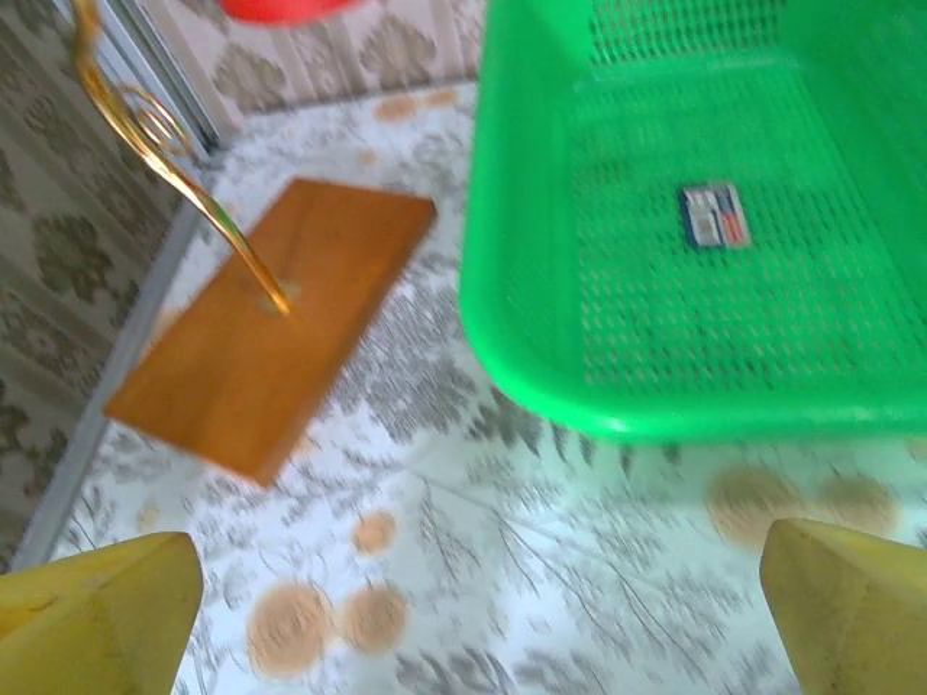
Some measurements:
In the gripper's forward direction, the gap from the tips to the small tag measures 10.8 inches.
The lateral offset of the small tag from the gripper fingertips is 5.7 inches right.
